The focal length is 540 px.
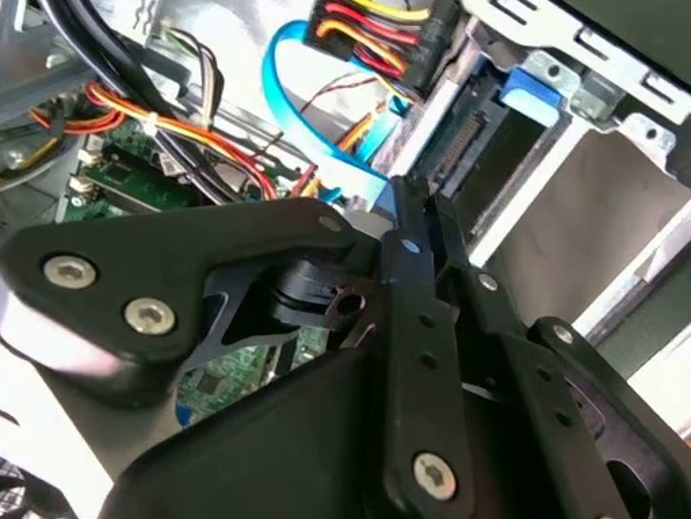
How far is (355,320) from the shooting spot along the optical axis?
4.26 inches

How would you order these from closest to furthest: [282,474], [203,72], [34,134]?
[282,474]
[203,72]
[34,134]

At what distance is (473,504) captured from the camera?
63 millimetres

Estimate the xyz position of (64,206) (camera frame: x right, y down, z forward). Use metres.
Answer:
(-0.186, -0.035, 0.365)

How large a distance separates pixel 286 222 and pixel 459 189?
0.08m

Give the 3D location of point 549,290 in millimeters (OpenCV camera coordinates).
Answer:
(97, 15, 248)

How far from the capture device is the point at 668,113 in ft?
0.45

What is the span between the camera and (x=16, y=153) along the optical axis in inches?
13.35

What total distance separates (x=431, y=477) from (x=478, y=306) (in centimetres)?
5.7

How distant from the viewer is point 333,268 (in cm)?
11.3

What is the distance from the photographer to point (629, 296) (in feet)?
0.55

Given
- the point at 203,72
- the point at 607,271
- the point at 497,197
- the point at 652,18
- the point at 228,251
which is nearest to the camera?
the point at 228,251

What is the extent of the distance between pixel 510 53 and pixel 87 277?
0.13 m

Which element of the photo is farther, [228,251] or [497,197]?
[497,197]

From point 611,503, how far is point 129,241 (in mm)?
79

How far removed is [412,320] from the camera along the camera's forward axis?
9.2 centimetres

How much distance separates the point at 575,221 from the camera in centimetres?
25.2

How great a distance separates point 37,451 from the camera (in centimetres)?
7.6

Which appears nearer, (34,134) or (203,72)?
(203,72)

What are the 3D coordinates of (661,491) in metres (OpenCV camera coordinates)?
(0.054, 0.040, 0.088)

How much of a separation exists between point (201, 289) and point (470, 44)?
0.395 feet

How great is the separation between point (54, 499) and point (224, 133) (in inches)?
9.83

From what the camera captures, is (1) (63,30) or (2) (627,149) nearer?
(1) (63,30)
